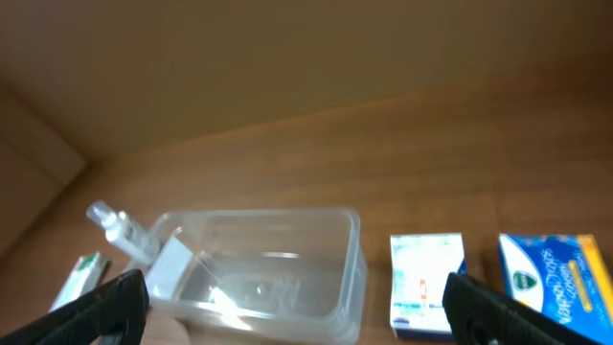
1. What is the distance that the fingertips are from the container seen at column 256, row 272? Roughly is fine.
0.40 meters
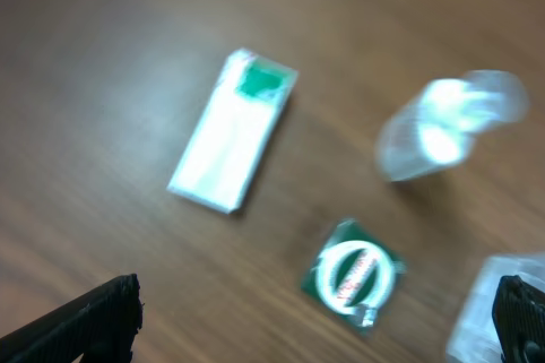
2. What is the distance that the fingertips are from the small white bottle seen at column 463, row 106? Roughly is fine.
0.17 meters
